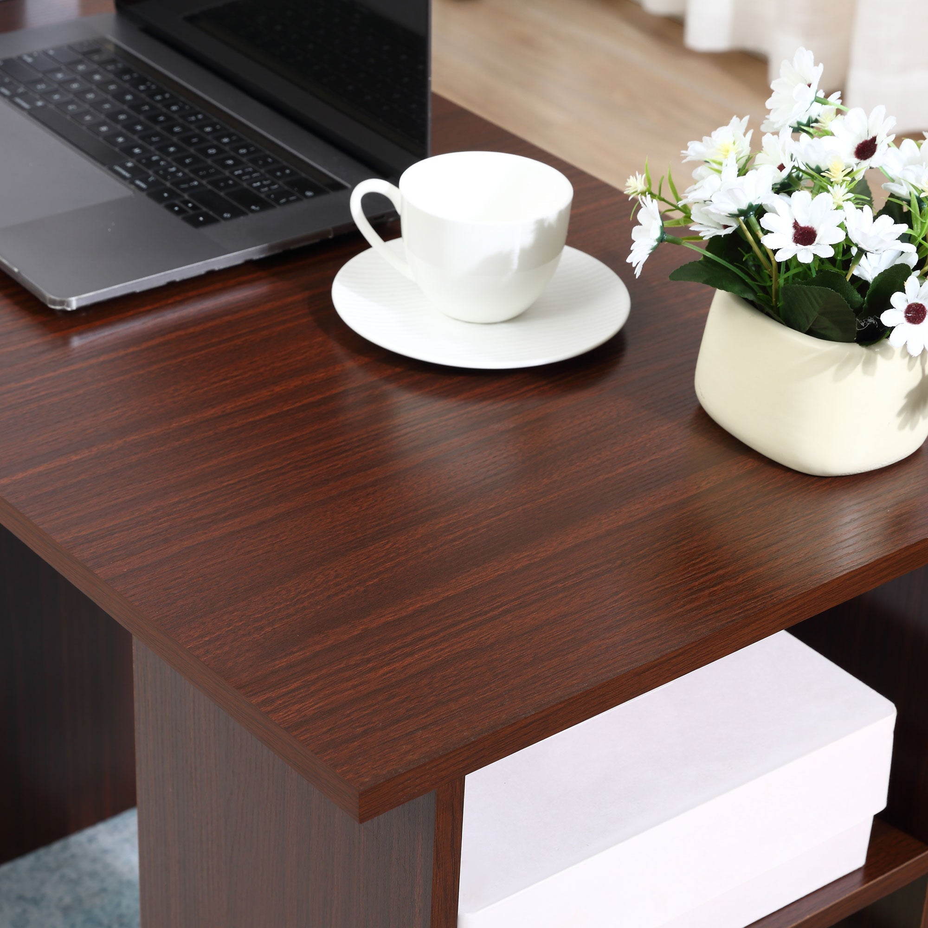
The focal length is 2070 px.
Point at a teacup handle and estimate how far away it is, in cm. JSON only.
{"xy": [366, 224], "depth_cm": 107.6}
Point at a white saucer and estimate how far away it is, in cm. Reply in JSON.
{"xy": [477, 344], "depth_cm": 104.3}
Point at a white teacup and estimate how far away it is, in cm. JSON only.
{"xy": [475, 229], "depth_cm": 100.9}
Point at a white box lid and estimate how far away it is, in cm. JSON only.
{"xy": [653, 762], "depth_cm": 101.7}
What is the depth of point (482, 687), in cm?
84.5
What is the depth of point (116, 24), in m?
1.343
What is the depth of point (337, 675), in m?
0.847
